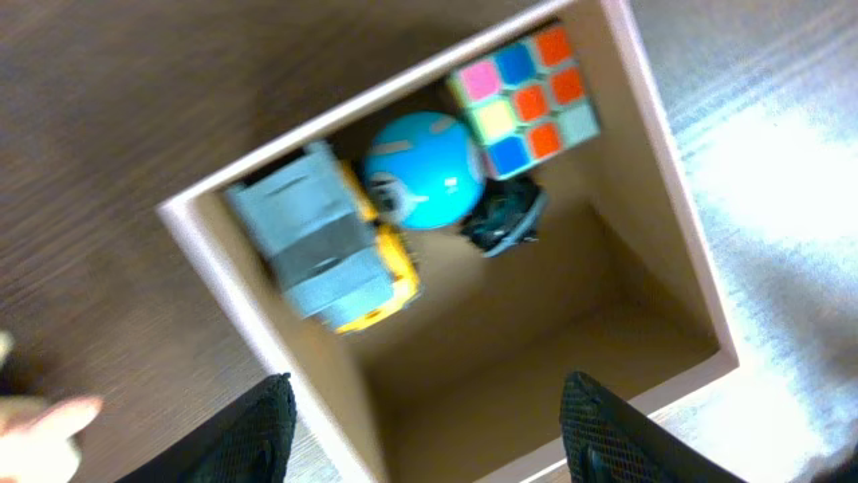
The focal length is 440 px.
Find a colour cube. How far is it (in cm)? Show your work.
Location: (519, 93)
Edge pixels: (472, 128), (581, 77)
Size in pixels = √((581 - 472)² + (128 - 77)²) = 120 px
Actual size ≈ 5.8 cm
Depth = focal length · actual size / size in pixels = 440 · 5.8 / 120 = 21.3 cm
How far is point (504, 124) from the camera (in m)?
0.208
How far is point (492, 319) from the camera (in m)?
0.293
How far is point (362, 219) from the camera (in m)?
0.201
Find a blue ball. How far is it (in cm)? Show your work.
Location: (424, 179)
Edge pixels: (409, 114), (437, 228)
Size in pixels = √((437 - 409)² + (228 - 114)²) = 117 px
Actual size ≈ 5.6 cm
Depth = focal length · actual size / size in pixels = 440 · 5.6 / 117 = 21.1 cm
